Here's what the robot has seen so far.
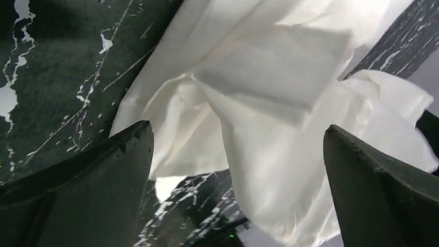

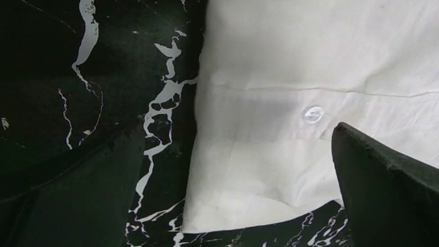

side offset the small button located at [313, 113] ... 4.3cm to the right
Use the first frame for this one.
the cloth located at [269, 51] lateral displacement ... 1.6cm to the right
